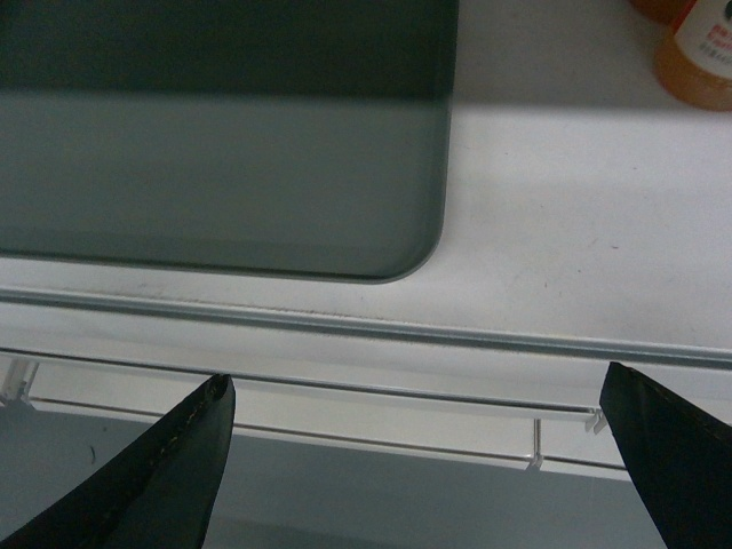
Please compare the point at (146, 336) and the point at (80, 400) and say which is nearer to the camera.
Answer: Weighing the point at (146, 336) against the point at (80, 400) for camera distance, the nearer is the point at (146, 336).
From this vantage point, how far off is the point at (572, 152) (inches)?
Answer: The range from the camera to the point at (572, 152) is 9.6 inches.
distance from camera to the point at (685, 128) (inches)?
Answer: Looking through the camera, the point at (685, 128) is about 9.6 inches away.
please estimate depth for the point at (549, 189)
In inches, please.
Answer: The range from the camera to the point at (549, 189) is 9.4 inches.
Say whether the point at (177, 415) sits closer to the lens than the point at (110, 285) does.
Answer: yes
